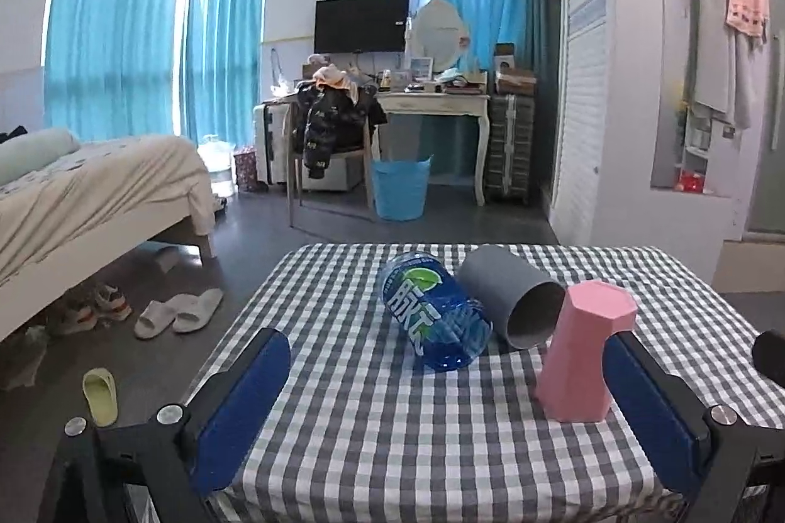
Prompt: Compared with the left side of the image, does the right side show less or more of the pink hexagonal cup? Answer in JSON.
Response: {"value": "more"}

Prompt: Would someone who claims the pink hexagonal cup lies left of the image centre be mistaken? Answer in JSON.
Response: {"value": "yes"}

